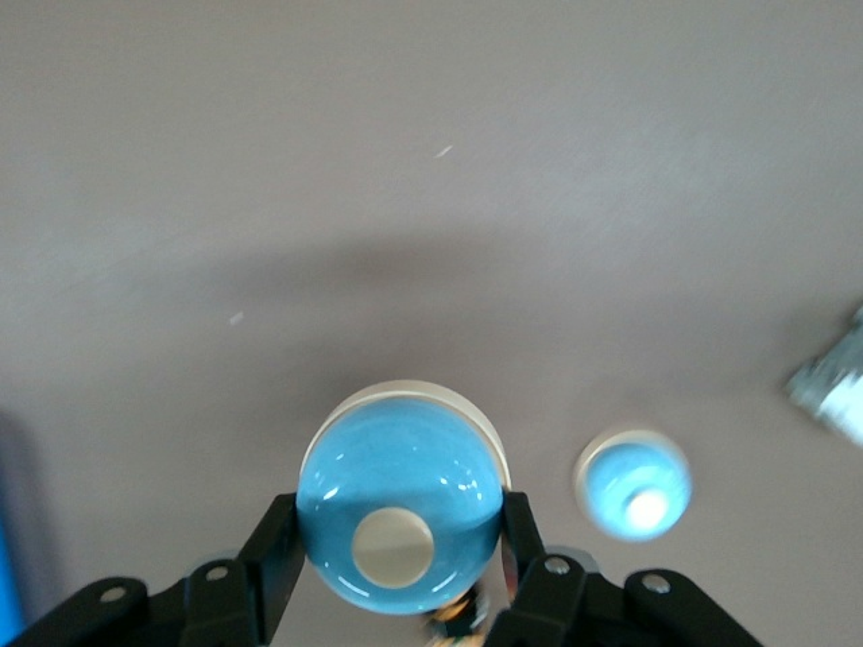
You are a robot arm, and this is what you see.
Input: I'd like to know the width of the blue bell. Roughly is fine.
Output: 0.05 meters
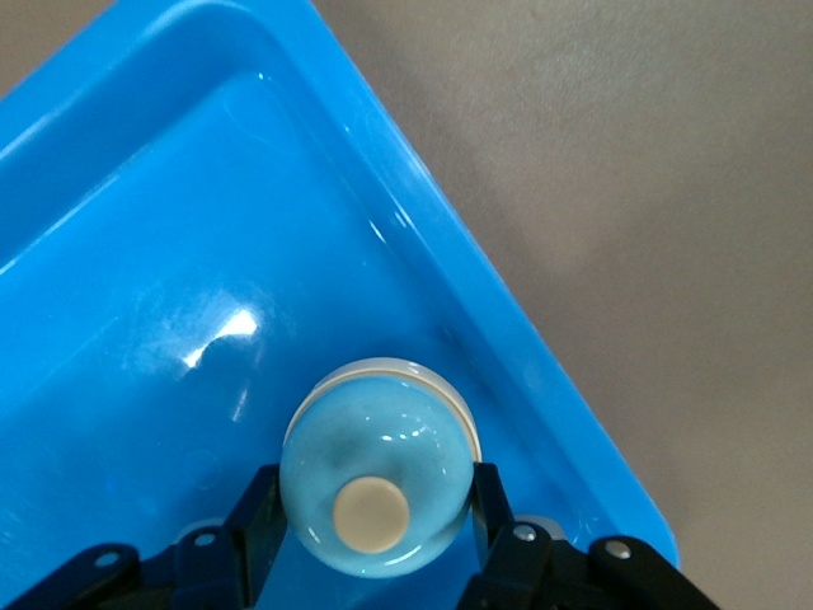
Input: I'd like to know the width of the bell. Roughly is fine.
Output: 0.05 meters
